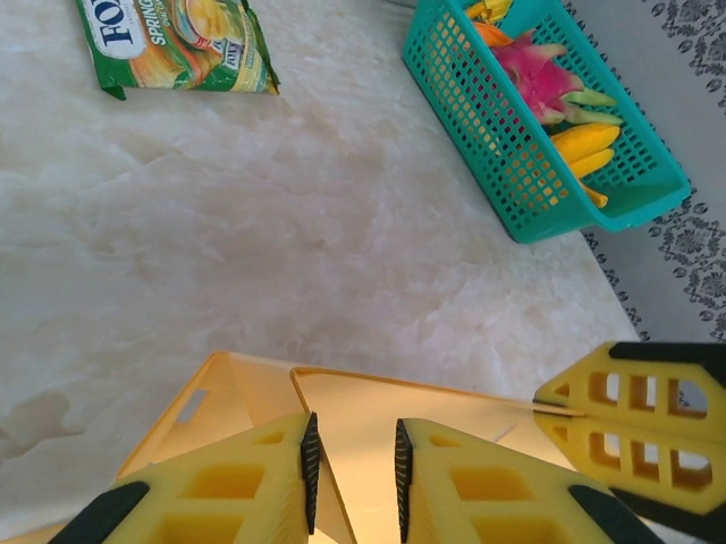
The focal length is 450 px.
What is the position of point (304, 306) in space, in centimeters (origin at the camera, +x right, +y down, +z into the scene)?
(-3.8, 2.3, 33.3)

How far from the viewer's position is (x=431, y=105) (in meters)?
0.53

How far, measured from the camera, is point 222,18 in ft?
1.25

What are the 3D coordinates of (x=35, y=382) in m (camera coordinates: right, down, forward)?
(-0.171, 0.057, 0.235)

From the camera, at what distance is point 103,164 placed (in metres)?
0.30

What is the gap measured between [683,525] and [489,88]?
414 millimetres

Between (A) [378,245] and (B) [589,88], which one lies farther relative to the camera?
(B) [589,88]

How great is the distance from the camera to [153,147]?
0.33 meters

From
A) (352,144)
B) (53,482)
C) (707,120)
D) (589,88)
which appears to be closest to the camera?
(53,482)

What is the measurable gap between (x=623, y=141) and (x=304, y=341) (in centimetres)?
50.1

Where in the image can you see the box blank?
[386, 414]

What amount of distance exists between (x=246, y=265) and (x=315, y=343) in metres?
0.08

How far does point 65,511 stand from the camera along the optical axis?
21.9 centimetres

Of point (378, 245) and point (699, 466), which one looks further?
point (378, 245)

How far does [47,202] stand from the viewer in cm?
27.7

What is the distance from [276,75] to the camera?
38.6 cm

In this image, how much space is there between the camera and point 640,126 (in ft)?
1.80

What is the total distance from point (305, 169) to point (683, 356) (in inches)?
12.65
